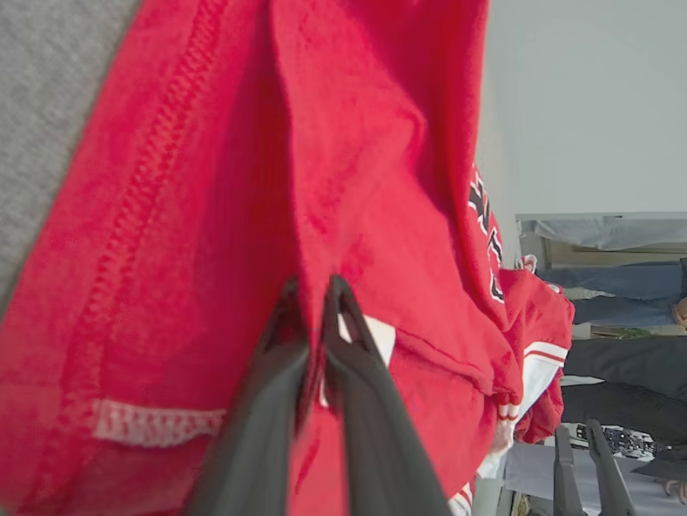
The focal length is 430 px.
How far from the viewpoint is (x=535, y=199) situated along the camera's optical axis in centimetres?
89.1

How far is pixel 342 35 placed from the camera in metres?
0.130

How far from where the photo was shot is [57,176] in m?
0.065

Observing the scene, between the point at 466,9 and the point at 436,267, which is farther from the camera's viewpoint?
the point at 436,267

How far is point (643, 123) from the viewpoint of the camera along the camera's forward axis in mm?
694

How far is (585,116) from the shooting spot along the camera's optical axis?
2.369ft

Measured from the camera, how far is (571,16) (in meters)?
0.619

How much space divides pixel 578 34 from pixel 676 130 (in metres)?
0.218

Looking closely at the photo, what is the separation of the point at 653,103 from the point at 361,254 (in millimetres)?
735

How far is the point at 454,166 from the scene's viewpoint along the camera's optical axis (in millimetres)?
186

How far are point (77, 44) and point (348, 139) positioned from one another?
3.18 inches

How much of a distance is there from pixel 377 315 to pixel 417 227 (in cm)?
5.0

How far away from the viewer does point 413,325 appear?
163mm

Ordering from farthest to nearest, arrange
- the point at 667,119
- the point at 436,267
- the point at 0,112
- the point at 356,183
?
the point at 667,119, the point at 436,267, the point at 356,183, the point at 0,112

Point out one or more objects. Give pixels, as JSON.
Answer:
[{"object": "garment", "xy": [285, 139]}]

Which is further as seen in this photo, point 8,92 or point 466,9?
point 466,9

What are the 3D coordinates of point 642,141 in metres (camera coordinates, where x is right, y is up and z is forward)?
(0.476, 0.186, 0.718)

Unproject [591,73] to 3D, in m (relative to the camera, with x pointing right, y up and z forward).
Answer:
(0.371, 0.276, 0.669)
